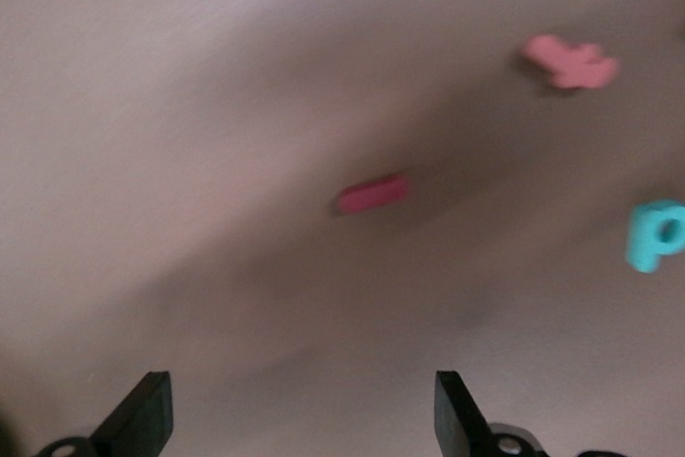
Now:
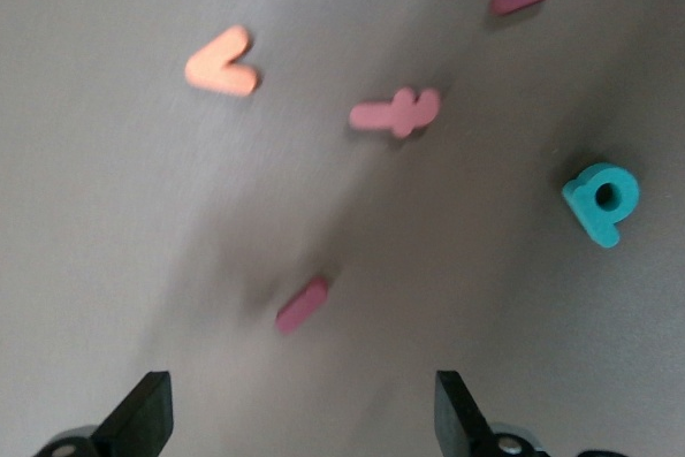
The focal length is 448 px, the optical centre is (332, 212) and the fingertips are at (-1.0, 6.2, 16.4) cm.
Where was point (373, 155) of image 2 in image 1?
[520, 90]
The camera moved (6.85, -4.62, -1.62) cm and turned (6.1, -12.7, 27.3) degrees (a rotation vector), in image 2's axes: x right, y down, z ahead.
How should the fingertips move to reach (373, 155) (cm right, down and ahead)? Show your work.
Same point in image 1: (520, 90)
Lens distortion: small
Without the rotation = (520, 90) rotated by (-6.1, 12.7, -27.3) degrees = (562, 27)
Shift in x = 562 - 373 = 189 px
Pixels from centre = 562 - 332 = 230 px
Depth = (focal length × move right - pixels from centre × move ahead) / shift = (448 × 6.85 - 230 × (-1.62)) / 189 = (3068.8 - (-372.6)) / 189 = 3441.4 / 189 = 18.2 cm
Right of the camera = (x - centre x) × depth / focal length = (373 - 332) × 18.2 / 448 = 1.7 cm
Down from the camera = (y - centre y) × depth / focal length = (155 - 212) × 18.2 / 448 = -2.3 cm
From the fingertips = (right, down, depth) - fingertips = (1.7, -2.3, 18.2) - (-1.0, 6.2, 16.4) = (2.7, -8.5, 1.8) cm
Would closing now pinch that exact spot? no
